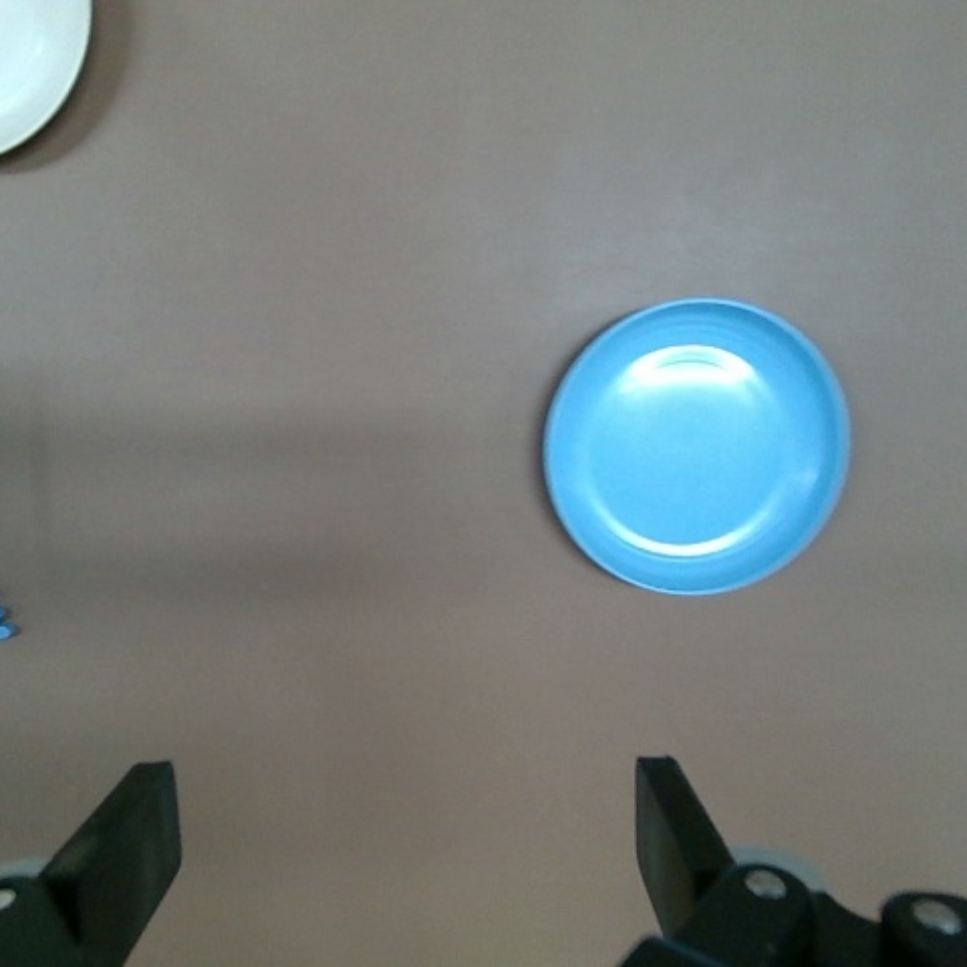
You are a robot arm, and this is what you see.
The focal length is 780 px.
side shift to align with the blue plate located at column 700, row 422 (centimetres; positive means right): 18
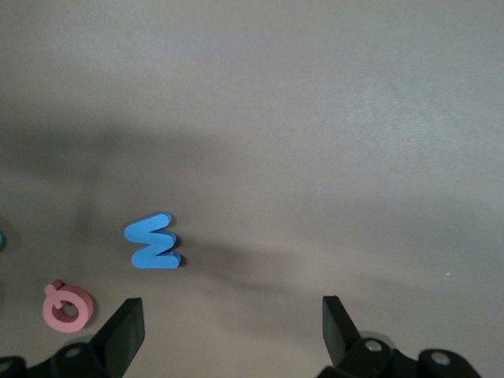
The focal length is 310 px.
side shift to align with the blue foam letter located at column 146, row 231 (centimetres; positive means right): -6
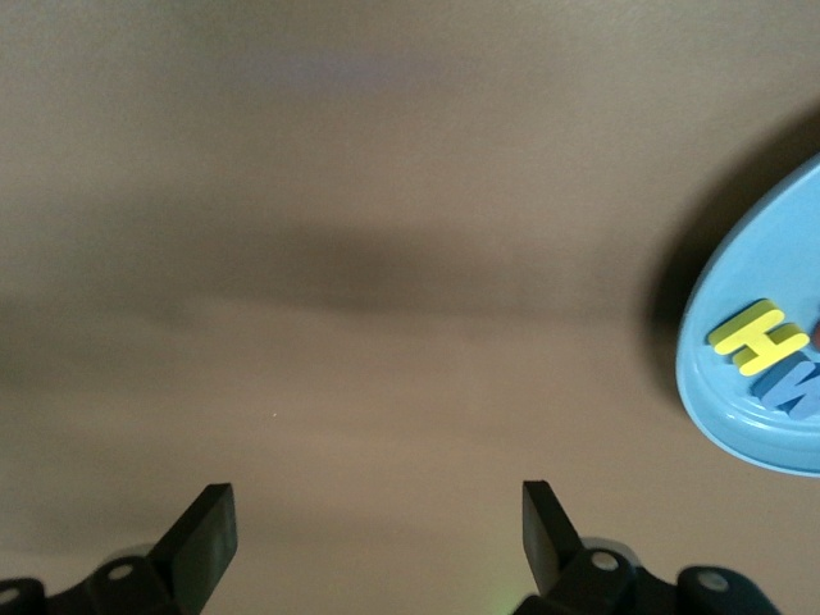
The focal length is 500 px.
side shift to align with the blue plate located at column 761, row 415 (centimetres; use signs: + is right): 19
